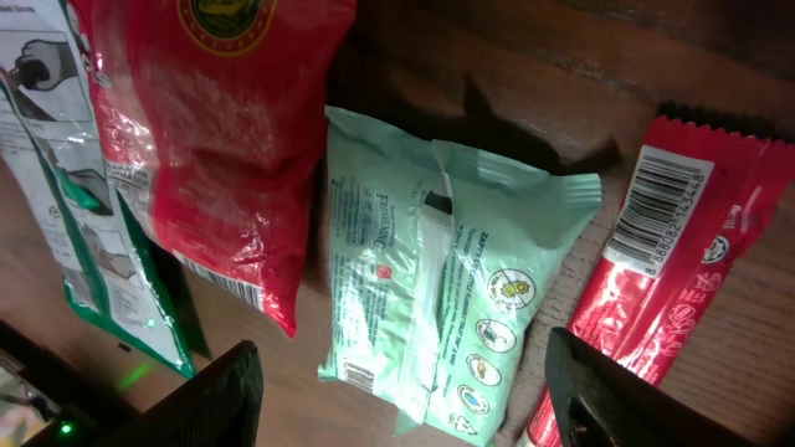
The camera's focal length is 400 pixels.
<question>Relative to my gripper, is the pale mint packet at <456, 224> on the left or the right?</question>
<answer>Right, no doubt.</answer>
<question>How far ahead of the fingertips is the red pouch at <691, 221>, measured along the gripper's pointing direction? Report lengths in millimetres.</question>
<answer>Around 19 millimetres to go.</answer>
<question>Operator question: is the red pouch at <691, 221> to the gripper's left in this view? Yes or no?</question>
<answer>No</answer>
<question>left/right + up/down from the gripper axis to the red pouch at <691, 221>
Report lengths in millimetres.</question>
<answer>Go 74 millimetres right and 30 millimetres up.</answer>
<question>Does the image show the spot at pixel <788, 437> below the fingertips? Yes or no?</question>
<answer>Yes.</answer>
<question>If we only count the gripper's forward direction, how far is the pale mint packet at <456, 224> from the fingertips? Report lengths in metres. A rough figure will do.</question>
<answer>0.03 metres forward.</answer>
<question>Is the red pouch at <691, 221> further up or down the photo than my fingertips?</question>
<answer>The red pouch at <691, 221> is further up in the photo.</answer>
